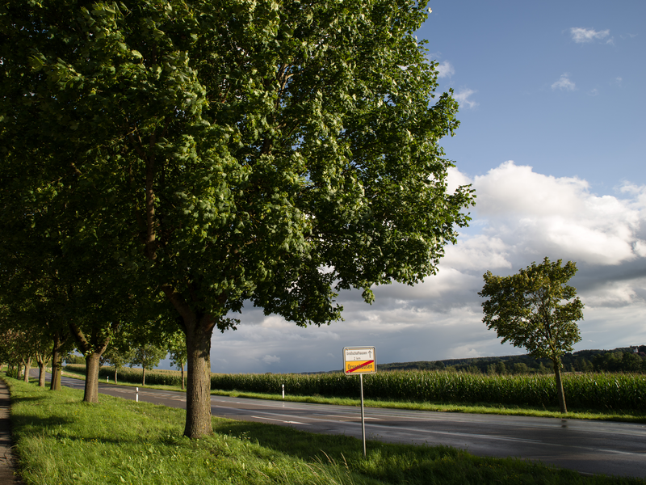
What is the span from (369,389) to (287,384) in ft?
38.6

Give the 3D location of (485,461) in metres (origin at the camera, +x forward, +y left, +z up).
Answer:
(8.02, -3.07, -4.13)

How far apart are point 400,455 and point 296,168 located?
6272 millimetres

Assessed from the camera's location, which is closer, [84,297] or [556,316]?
[84,297]

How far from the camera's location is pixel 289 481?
634 centimetres

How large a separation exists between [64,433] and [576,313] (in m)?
22.4

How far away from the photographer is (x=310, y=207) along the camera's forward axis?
33.0 ft

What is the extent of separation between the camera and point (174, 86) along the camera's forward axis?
7.32 meters

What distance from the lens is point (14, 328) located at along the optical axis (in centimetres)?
2797

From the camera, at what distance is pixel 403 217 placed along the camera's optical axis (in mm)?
10391

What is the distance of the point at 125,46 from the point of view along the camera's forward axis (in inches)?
286

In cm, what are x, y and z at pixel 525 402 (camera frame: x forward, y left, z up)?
(2659, -1266, -998)

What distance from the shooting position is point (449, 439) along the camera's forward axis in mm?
12258

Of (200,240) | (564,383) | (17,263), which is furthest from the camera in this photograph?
(564,383)

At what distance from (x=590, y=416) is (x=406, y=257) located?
1522 centimetres

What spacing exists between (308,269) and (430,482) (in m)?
5.99

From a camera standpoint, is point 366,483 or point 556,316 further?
point 556,316

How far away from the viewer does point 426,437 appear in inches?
493

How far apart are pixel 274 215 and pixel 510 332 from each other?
18177 mm

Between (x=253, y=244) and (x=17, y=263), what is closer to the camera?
(x=253, y=244)

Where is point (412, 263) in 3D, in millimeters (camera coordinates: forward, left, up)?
(10812, -2271, -545)

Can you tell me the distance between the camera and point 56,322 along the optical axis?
19578mm

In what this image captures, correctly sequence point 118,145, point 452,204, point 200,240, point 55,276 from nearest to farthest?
1. point 200,240
2. point 118,145
3. point 452,204
4. point 55,276
